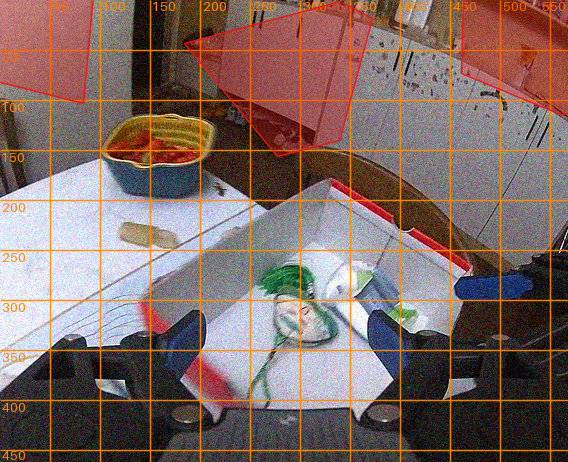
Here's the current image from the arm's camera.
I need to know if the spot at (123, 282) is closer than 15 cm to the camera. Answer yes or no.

no

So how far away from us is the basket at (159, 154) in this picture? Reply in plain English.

Roughly 48.6 cm from the viewpoint.

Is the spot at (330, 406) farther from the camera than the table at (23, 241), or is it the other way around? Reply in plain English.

That would be the table at (23, 241).

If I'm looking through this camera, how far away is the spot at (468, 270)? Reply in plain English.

It's roughly 34.5 cm from the lens.

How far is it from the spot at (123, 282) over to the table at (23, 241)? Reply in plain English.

I get 18.8 cm.

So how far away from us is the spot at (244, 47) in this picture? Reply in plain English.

Its depth is about 221.1 cm.

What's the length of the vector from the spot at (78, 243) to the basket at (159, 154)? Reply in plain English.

Roughly 18.5 cm.

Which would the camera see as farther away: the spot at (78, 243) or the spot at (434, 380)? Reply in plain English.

The spot at (78, 243), by depth.

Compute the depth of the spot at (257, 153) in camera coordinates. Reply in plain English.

I'd estimate 222.9 cm.

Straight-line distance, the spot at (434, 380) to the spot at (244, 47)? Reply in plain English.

258.5 cm

